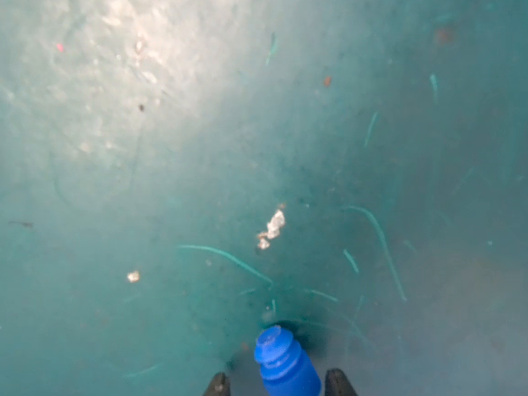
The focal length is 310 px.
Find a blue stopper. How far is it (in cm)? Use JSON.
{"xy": [293, 383], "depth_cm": 8.7}
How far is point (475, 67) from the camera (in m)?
0.079
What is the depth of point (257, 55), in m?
0.076
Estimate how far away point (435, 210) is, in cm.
8.9
